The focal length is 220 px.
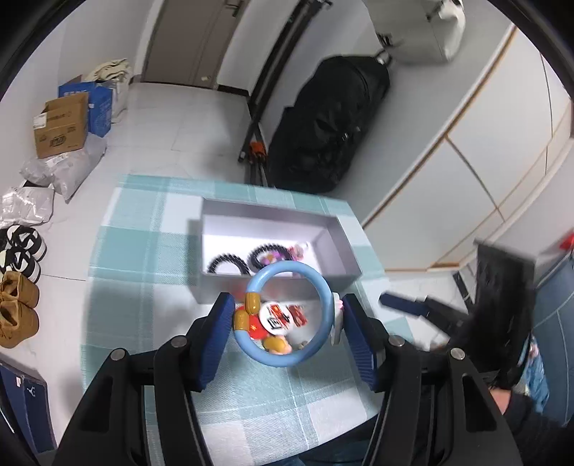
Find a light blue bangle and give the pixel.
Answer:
(323, 286)

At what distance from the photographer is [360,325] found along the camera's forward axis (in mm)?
86

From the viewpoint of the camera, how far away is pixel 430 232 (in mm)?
705

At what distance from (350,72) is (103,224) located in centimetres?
55.3

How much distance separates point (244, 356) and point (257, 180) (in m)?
0.968

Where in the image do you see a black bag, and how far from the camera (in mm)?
[323,125], 459 mm

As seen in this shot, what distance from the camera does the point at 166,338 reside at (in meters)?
0.177

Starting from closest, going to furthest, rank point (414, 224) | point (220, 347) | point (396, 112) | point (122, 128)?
point (220, 347) < point (396, 112) < point (414, 224) < point (122, 128)

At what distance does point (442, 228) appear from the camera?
697mm

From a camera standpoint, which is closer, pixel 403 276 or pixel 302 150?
pixel 302 150

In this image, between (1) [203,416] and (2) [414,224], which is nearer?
(1) [203,416]

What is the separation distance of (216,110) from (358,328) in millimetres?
1906

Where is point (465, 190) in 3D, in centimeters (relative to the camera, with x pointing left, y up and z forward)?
(-57.5, 17.5, 52.1)

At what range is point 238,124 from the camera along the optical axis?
1.477m

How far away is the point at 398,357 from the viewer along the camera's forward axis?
0.063 metres

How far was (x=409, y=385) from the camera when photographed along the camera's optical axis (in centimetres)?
5.0

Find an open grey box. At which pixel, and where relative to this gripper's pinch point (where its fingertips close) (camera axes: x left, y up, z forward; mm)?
[335,237], offset (-68, 45, 172)

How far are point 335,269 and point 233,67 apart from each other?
2410 millimetres

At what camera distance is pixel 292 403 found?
184 mm

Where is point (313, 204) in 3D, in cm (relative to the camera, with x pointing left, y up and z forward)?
(-5.2, 7.7, 41.4)
